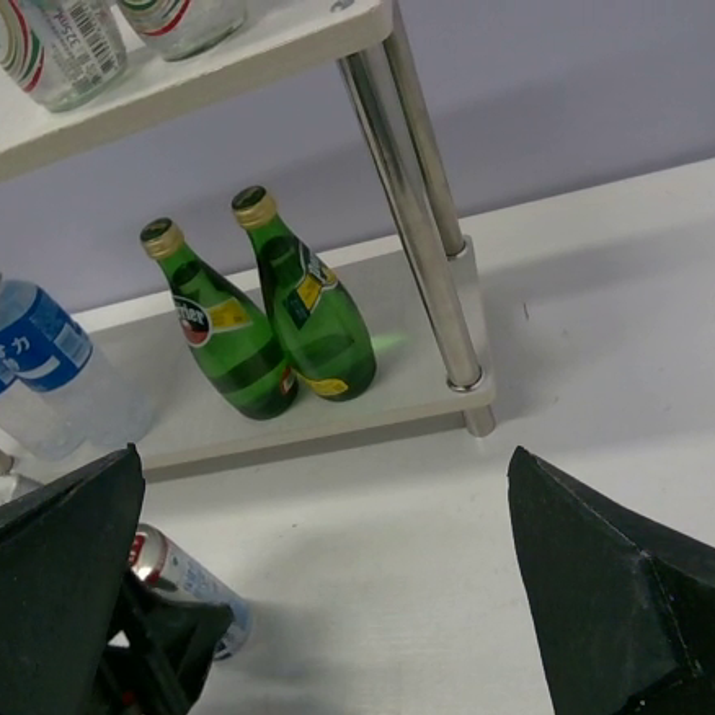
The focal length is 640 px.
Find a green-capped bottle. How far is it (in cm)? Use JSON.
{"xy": [319, 322], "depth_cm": 46.5}
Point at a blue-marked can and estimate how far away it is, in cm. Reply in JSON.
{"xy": [159, 562], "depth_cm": 41.0}
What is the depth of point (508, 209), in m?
0.713
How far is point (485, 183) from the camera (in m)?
0.710
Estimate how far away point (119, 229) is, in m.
0.797
